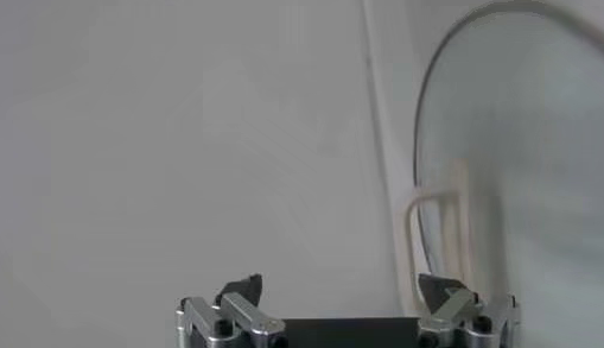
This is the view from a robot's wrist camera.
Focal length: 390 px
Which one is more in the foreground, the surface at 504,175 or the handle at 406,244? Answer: The surface at 504,175.
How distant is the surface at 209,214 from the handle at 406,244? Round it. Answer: 26 centimeters.
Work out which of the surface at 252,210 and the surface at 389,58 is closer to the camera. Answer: The surface at 389,58.
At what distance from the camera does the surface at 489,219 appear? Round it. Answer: 27 centimeters.
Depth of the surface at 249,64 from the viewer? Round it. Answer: 50 centimeters.
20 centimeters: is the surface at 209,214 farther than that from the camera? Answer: Yes.
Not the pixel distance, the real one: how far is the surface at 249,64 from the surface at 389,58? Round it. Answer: 18 centimeters.
